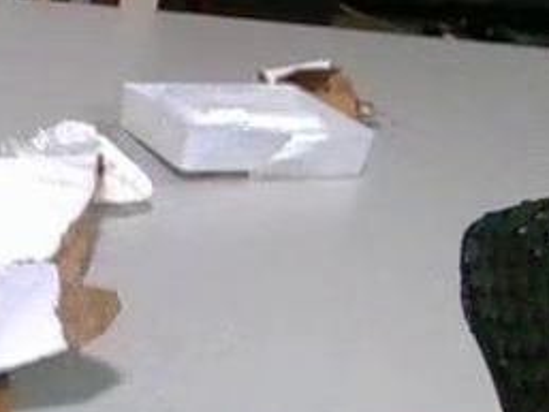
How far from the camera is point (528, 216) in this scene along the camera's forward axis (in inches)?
3.86

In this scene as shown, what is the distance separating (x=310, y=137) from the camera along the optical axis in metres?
0.580

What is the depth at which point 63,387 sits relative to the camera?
33.5 cm

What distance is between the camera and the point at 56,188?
417 millimetres

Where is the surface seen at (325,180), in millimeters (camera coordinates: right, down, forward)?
(32, -17, 594)

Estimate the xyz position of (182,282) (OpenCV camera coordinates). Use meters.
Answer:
(-0.046, 0.038, 0.428)

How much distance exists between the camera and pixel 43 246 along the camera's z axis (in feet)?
1.295

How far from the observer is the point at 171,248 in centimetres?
45.8

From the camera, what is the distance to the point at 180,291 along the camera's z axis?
1.383 ft

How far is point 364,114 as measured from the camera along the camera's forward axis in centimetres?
71.6

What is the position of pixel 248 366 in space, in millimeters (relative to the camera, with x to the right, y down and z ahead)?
(-12, 68, 378)

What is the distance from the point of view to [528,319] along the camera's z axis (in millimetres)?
96
